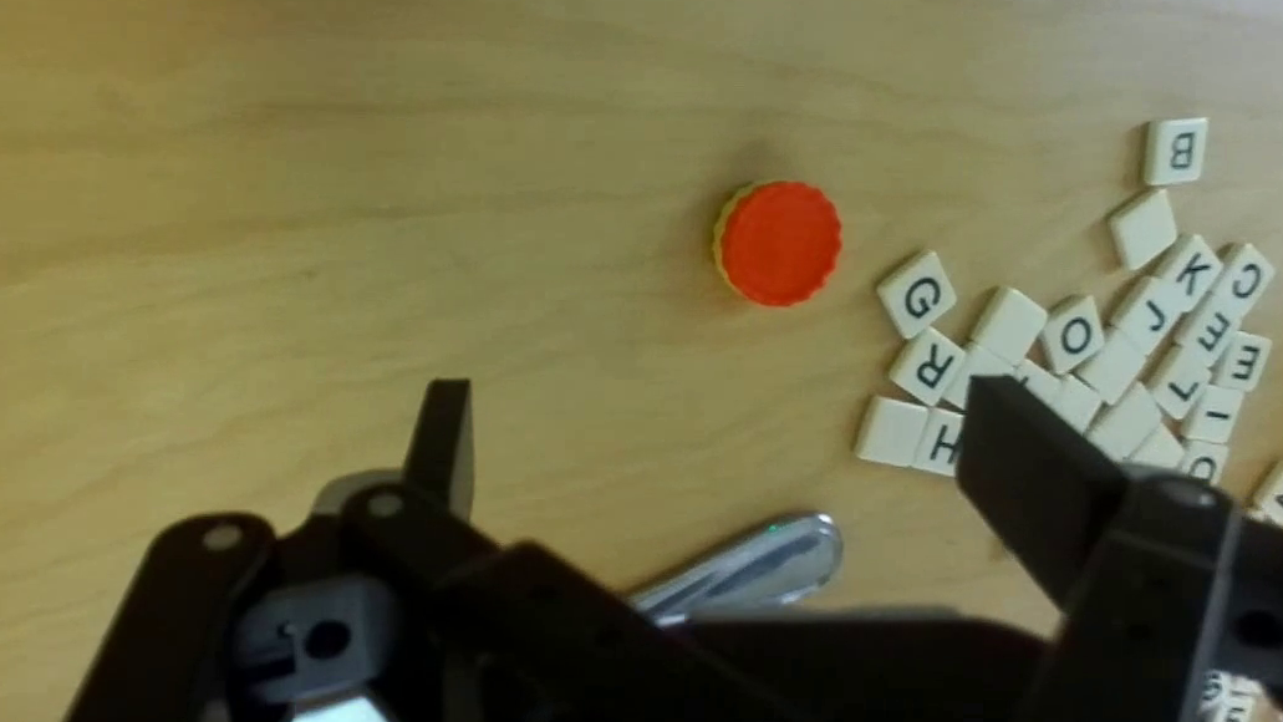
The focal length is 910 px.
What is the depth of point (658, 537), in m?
0.250
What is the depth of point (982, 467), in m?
0.153
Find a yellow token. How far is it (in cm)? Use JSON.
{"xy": [723, 242], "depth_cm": 22.8}
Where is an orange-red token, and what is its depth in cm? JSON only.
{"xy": [783, 244], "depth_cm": 22.9}
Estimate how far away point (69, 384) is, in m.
0.197
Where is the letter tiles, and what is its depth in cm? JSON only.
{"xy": [1072, 335], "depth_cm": 27.5}
